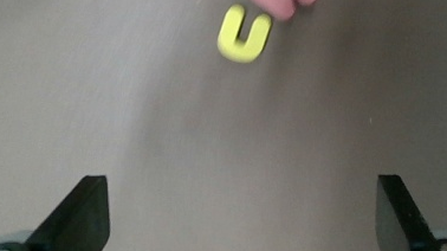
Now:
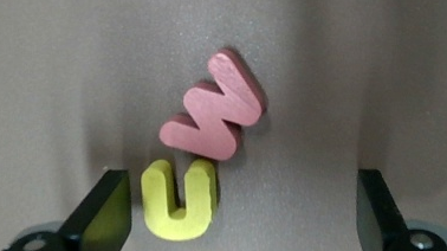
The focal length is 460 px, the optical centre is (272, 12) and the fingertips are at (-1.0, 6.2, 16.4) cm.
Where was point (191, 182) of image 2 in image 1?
[257, 26]
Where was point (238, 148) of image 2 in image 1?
[288, 18]
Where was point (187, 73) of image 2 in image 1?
out of view
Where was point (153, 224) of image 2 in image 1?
[221, 43]
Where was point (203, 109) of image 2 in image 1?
out of view
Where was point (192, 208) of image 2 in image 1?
[250, 43]
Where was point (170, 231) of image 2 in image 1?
[231, 52]
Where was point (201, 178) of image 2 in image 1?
[264, 26]
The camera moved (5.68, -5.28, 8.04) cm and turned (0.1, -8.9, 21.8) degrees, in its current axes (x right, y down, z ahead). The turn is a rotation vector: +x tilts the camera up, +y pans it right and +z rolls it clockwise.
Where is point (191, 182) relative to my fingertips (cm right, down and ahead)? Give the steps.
In image 1: (257, 26)
Lens distortion: small
With the camera's turn undone = (257, 26) rotated by (-0.1, 8.9, -21.8) degrees = (334, 18)
Shift in y = 18 - 182 = -164 px
Pixels from centre = 18 - 12 = 6 px
Depth = (focal length * move down - pixels from centre * move ahead) / shift = (460 * (-5.28) - 6 * 8.04) / (-164) = (-2428.8 - 48.24) / (-164) = -2477.04 / (-164) = 15.1 cm
Right of the camera = (x - centre x) * depth / focal length = (191 - 272) * 15.1 / 460 = -2.7 cm
Down from the camera = (y - centre y) * depth / focal length = (182 - 12) * 15.1 / 460 = 5.6 cm
From the fingertips = (right, down, depth) - fingertips = (-2.7, 5.6, 15.1) - (-1.0, 6.2, 16.4) = (-1.7, -0.6, -1.3) cm
Between the fingers? yes
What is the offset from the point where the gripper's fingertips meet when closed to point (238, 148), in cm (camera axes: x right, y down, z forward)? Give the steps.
In image 1: (288, 18)
Lens distortion: small
With the camera's turn undone = (288, 18) rotated by (-0.1, 8.9, -21.8) degrees = (360, -1)
Shift in y = -1 - 148 = -149 px
Pixels from centre = -1 - 12 = -13 px
Depth = (focal length * move down - pixels from centre * move ahead) / shift = (460 * (-5.28) - (-13) * 8.04) / (-149) = (-2428.8 - (-104.52)) / (-149) = -2324.28 / (-149) = 15.6 cm
Right of the camera = (x - centre x) * depth / focal length = (238 - 272) * 15.6 / 460 = -1.2 cm
Down from the camera = (y - centre y) * depth / focal length = (148 - 12) * 15.6 / 460 = 4.6 cm
From the fingertips = (right, down, depth) - fingertips = (-1.2, 4.6, 15.6) - (-1.0, 6.2, 16.4) = (-0.2, -1.6, -0.8) cm
Between the fingers? maybe
